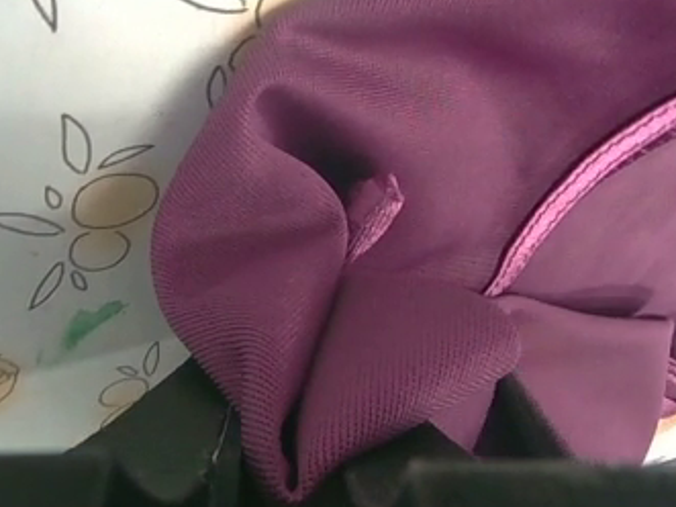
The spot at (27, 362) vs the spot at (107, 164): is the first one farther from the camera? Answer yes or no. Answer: Yes
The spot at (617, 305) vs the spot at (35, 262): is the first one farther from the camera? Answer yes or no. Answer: Yes
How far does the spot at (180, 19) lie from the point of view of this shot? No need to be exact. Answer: Roughly 10 cm
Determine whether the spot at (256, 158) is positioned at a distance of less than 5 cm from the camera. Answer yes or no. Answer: No
